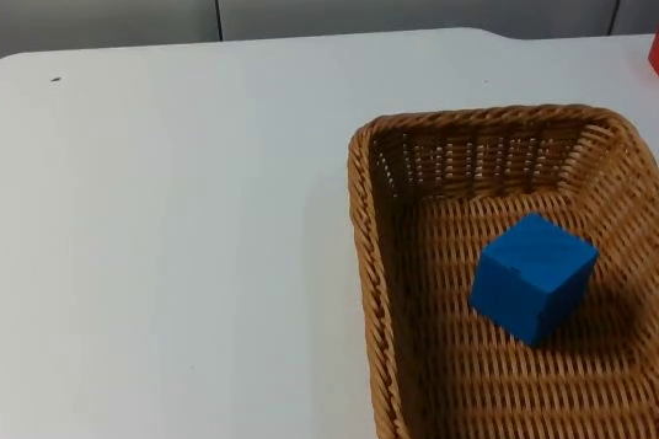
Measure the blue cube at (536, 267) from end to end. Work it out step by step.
Physical span: about 7.2 cm
Edge pixels: (502, 327), (560, 226)
Apparent span = sqrt((560 - 502)^2 + (327 - 226)^2) = 116 px
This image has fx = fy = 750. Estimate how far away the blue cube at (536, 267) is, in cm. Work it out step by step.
Depth = focal length * physical span / apparent span = 750 * 7.2 / 116 = 46.6 cm
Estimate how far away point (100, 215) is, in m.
0.61
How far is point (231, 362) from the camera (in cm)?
50.0
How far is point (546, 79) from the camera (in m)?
0.69
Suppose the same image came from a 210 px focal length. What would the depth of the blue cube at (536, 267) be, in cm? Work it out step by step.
Depth = focal length * physical span / apparent span = 210 * 7.2 / 116 = 13.0 cm
